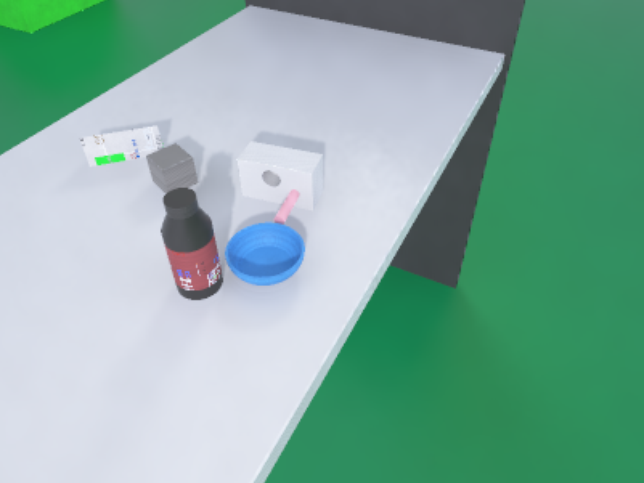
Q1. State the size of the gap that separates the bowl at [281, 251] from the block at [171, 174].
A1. 136 millimetres

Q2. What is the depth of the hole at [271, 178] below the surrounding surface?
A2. 22 millimetres

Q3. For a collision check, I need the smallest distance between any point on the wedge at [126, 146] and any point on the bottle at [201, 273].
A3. 229 millimetres

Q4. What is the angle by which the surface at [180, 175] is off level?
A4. 90°

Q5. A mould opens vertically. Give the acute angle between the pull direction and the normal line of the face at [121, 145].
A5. 90°

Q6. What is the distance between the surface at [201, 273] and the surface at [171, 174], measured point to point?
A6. 182 millimetres

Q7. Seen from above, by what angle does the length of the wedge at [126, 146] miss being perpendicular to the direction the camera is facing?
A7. 17°

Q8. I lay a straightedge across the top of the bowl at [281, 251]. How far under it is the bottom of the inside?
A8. 23 millimetres

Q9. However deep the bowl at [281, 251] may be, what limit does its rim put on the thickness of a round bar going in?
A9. 78 millimetres

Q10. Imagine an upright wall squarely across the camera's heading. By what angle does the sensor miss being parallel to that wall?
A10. 45°

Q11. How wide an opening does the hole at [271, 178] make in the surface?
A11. 24 millimetres

